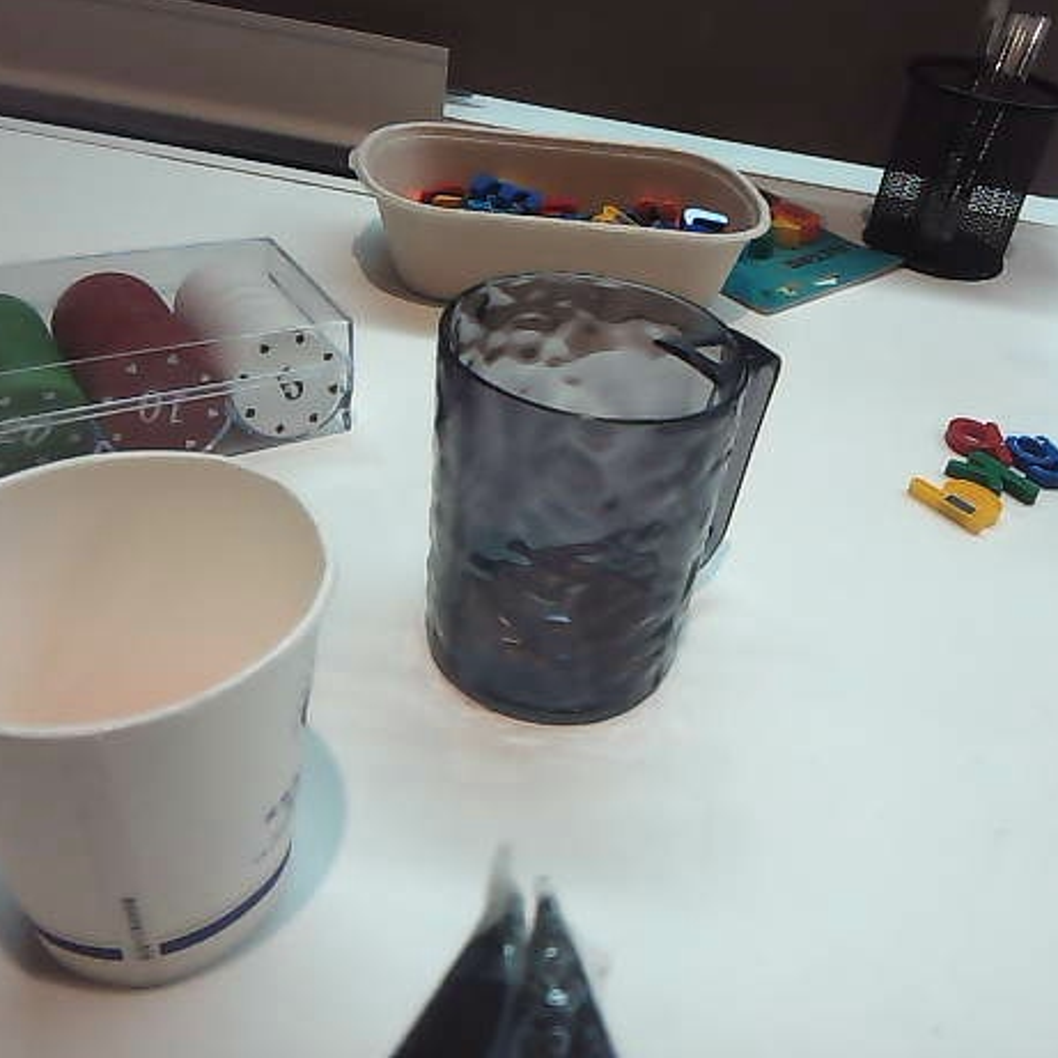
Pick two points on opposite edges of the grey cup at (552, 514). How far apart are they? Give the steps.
Physical size ≈ 12.1 cm
Endpoints: (487, 707), (631, 283)
Size in the image = √((631 − 487)² + (707 − 283)²) = 448 px
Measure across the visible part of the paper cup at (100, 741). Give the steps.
Physical size ≈ 10.2 cm
Endpoints: (100, 455), (100, 981)
Size in the image = 981 − 455 = 526 px
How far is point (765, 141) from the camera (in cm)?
66.8
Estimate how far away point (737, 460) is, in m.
0.311
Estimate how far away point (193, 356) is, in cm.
32.8
